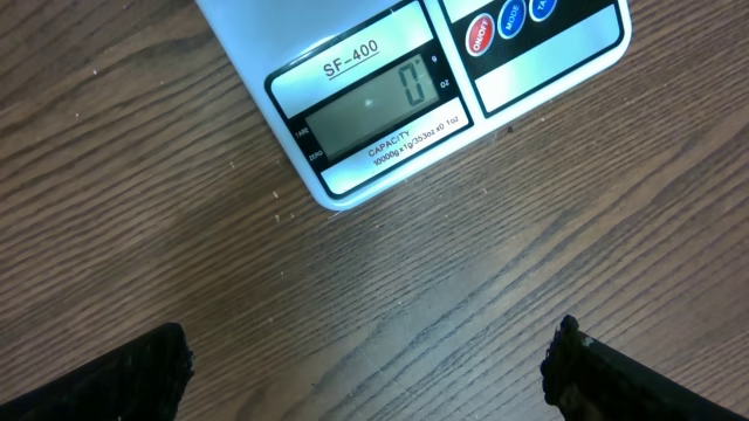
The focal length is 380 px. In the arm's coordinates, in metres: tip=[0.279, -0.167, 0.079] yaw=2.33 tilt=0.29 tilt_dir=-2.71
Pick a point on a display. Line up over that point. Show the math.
Display: pixel (370, 109)
Where the gripper would land: (356, 247)
Error right in the image ≈ 0.005 m
Error up in the image ≈ 0.063 m
Image right, in the arm's axes = (cos(yaw), sin(yaw)) = (cos(2.33), sin(2.33)) = (-0.688, 0.725)
Image up, in the arm's axes = (-sin(yaw), cos(yaw)) = (-0.725, -0.688)
Move = error right × image right + error up × image up = 0.005 × (-0.688, 0.725) + 0.063 × (-0.725, -0.688) = (-0.049, -0.040) m
New position = tip + move = (0.279, -0.167) + (-0.049, -0.040) = (0.230, -0.207) m
Length of the move = √((-0.049)² + (-0.040)²) = 0.063 m
Lined up before the move (within 0.02 m)? 0.063 ≥ 0.02, so no
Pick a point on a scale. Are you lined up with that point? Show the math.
Scale: pixel (386, 80)
Where the gripper would land: (356, 247)
Error right in the image ≈ 0.011 m
Error up in the image ≈ 0.074 m
Image right, in the arm's axes = (cos(yaw), sin(yaw)) = (cos(2.33), sin(2.33)) = (-0.688, 0.725)
Image up, in the arm's axes = (-sin(yaw), cos(yaw)) = (-0.725, -0.688)
Move = error right × image right + error up × image up = 0.011 × (-0.688, 0.725) + 0.074 × (-0.725, -0.688) = (-0.061, -0.043) m
New position = tip + move = (0.279, -0.167) + (-0.061, -0.043) = (0.218, -0.210) m
Length of the move = √((-0.061)² + (-0.043)²) = 0.075 m
Lined up (within 0.02 m)? 0.075 ≥ 0.02, so no
